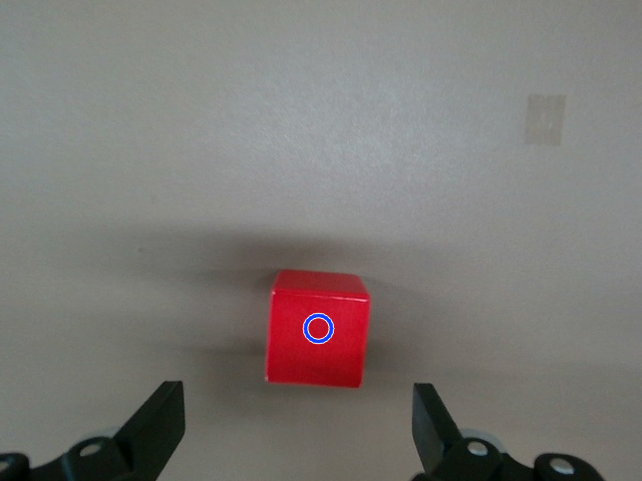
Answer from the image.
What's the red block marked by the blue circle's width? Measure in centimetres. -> about 4.7cm
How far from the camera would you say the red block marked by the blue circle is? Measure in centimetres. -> about 18.6cm
